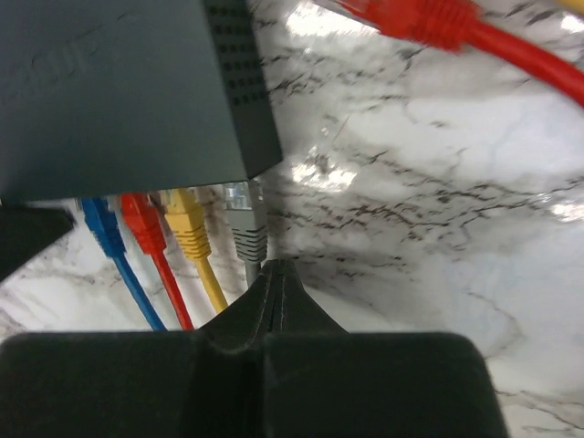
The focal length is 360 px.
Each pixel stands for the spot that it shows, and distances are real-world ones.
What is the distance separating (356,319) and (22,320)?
319mm

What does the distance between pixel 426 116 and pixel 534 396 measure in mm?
106

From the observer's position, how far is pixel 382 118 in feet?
0.362

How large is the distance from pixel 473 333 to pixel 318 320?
0.073 metres

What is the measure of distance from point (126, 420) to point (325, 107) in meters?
0.106

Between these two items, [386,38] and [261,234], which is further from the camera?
[261,234]

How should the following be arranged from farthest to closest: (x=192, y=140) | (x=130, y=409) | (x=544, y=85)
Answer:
(x=192, y=140) → (x=544, y=85) → (x=130, y=409)

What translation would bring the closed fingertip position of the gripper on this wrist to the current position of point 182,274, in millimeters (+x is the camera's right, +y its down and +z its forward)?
(-52, 8, 36)

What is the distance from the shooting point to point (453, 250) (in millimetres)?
117

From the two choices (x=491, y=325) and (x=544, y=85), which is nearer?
(x=544, y=85)

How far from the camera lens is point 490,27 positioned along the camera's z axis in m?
0.088

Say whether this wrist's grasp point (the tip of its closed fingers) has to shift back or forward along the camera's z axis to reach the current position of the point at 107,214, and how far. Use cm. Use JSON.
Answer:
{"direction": "forward", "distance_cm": 2.4}

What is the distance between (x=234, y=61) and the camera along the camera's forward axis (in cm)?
10.5

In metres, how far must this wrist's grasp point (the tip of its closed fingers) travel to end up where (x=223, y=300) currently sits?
0.035

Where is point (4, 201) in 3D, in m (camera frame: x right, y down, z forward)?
(-0.146, -0.010, 0.177)

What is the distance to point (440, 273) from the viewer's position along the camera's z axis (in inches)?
4.83

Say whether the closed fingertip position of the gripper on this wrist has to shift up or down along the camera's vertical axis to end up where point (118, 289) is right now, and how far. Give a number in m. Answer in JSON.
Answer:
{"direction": "down", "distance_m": 0.023}

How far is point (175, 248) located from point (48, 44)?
0.098 metres

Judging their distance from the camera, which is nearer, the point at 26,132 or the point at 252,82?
the point at 252,82

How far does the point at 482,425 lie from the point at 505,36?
93mm

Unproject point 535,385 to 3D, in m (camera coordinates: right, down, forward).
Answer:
(0.084, 0.057, 0.123)

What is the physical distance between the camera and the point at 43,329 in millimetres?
301

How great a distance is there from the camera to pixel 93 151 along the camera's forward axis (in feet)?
0.432

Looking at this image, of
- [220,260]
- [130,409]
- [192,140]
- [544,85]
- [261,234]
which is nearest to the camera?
[130,409]

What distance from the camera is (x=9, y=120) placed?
5.74 inches

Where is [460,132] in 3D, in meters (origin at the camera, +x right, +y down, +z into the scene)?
(0.048, -0.025, 0.103)

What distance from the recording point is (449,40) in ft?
0.288
